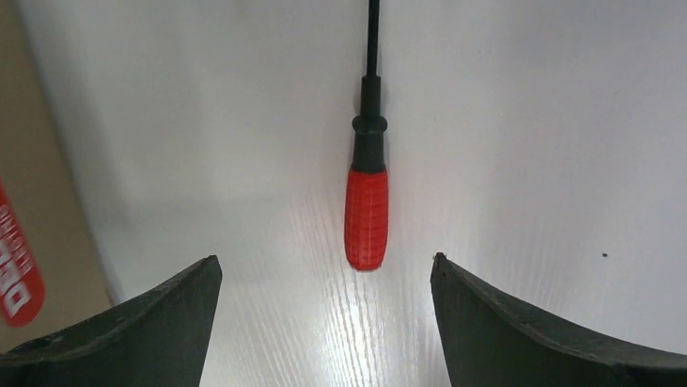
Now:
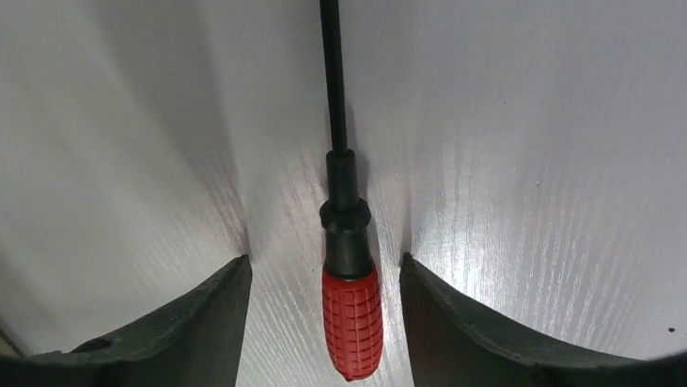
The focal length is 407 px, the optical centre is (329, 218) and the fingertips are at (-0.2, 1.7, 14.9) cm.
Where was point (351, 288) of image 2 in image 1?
[370, 180]
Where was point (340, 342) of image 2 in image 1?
[356, 229]
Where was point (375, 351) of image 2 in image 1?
[382, 243]
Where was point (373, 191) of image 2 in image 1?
[389, 113]
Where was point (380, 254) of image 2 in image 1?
[389, 163]
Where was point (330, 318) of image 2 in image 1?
[350, 209]
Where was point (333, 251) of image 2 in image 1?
[360, 150]
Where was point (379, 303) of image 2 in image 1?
[387, 204]
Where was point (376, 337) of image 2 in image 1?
[383, 230]
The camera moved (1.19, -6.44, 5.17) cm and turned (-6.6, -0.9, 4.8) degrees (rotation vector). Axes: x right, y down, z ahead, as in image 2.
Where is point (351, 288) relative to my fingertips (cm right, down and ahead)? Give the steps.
In image 1: (370, 180)
Lens distortion: small
Without the rotation = (370, 180) rotated by (6.6, 0.9, -4.8) degrees = (372, 128)
Disparity in y = 128 − 288 = -160 px
Pixels from centre = 128 − 218 = -90 px
Depth = (focal length × move down − pixels from centre × move ahead) ÷ disparity = (407 × (-6.44) − (-90) × 5.17) ÷ (-160) = (-2621.08 − (-465.3)) ÷ (-160) = -2155.78 ÷ (-160) = 13.5 cm
Right of the camera = (x − centre x) × depth ÷ focal length = (351 − 329) × 13.5 ÷ 407 = 0.7 cm
Down from the camera = (y − centre y) × depth ÷ focal length = (288 − 218) × 13.5 ÷ 407 = 2.3 cm
Offset = (right, down, depth) − fingertips = (0.7, 2.3, 13.5) − (-0.2, 1.7, 14.9) = (0.9, 0.6, -1.4) cm
Is that point where the fingertips would close? yes
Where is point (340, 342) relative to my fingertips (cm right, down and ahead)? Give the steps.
In image 1: (356, 229)
Lens distortion: small
Without the rotation = (356, 229) rotated by (6.6, 0.9, -4.8) degrees = (361, 179)
Disparity in y = 179 − 342 = -163 px
Pixels from centre = 179 − 218 = -39 px
Depth = (focal length × move down − pixels from centre × move ahead) ÷ disparity = (407 × (-6.44) − (-39) × 5.17) ÷ (-163) = (-2621.08 − (-201.63)) ÷ (-163) = -2419.45 ÷ (-163) = 14.8 cm
Right of the camera = (x − centre x) × depth ÷ focal length = (340 − 329) × 14.8 ÷ 407 = 0.4 cm
Down from the camera = (y − centre y) × depth ÷ focal length = (342 − 218) × 14.8 ÷ 407 = 4.5 cm
Offset = (right, down, depth) − fingertips = (0.4, 4.5, 14.8) − (-0.2, 1.7, 14.9) = (0.6, 2.8, -0.1) cm
Is that point where the fingertips would close? maybe
